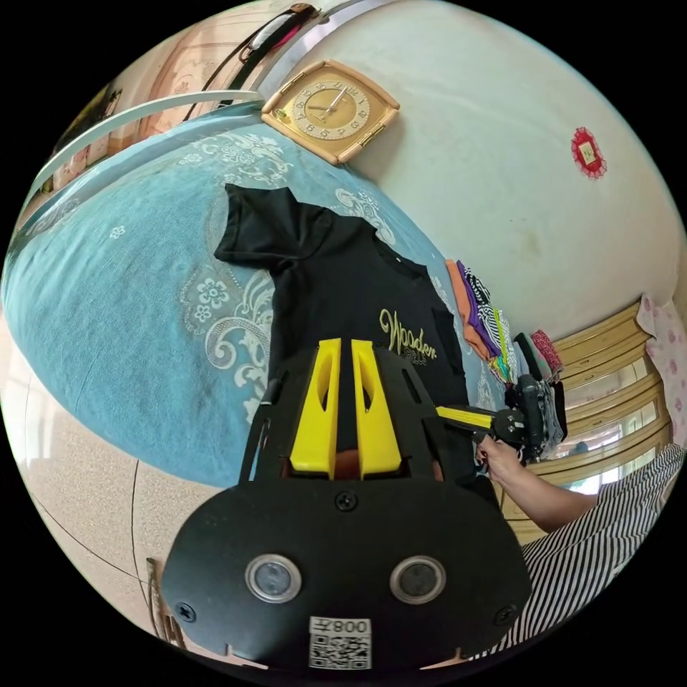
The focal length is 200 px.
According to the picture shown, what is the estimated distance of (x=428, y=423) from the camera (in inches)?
2.93

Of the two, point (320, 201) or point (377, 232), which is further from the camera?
point (377, 232)

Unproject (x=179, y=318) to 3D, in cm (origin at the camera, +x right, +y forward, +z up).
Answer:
(-18.2, 17.3, 3.4)

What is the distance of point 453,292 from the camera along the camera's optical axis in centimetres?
83.5

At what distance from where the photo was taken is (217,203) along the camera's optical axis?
0.776ft

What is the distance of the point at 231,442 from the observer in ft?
0.577

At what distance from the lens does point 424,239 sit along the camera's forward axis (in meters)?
0.818

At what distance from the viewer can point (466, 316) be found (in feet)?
2.480

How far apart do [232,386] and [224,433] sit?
52 millimetres

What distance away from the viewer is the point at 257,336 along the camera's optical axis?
0.232 meters

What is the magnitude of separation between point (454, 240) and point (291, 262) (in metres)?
0.959

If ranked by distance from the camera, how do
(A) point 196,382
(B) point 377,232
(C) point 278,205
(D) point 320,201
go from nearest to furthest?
(A) point 196,382 → (C) point 278,205 → (D) point 320,201 → (B) point 377,232

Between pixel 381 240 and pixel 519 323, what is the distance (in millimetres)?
1428

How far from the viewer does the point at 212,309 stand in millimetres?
202

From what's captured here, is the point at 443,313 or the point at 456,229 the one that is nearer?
the point at 443,313

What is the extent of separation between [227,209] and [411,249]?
2.059 ft

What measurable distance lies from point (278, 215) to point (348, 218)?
204mm

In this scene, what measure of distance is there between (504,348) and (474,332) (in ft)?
1.133

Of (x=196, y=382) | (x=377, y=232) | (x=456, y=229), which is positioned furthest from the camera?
(x=456, y=229)

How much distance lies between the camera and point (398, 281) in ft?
1.666

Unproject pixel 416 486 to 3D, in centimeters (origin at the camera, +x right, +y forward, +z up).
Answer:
(2.1, 5.0, -4.1)

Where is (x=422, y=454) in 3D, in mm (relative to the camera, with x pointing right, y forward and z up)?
(27, 63, -37)

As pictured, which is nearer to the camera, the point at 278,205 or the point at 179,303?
the point at 179,303
